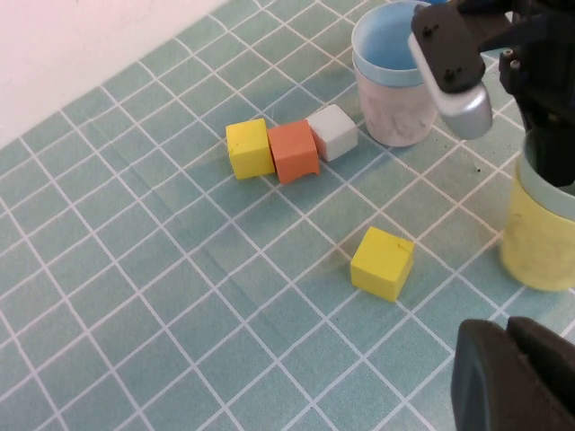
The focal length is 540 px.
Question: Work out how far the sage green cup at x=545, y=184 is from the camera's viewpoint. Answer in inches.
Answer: 12.1

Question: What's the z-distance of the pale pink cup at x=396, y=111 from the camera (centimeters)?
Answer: 42.8

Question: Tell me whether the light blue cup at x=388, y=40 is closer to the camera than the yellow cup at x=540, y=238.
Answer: nope

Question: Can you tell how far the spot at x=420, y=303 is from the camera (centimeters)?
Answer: 40.1

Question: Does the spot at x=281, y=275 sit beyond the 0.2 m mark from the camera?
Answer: yep

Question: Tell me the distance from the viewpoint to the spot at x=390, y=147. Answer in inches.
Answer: 19.0

